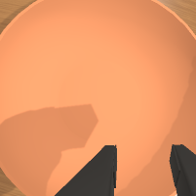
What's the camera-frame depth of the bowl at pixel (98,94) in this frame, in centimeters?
about 18.9 cm
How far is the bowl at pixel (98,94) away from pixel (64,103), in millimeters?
about 31 mm
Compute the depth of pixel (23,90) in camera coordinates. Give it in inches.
about 6.8 in
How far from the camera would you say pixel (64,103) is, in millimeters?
about 185 mm
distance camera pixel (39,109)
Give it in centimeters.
about 17.9 cm
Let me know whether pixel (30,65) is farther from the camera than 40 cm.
no
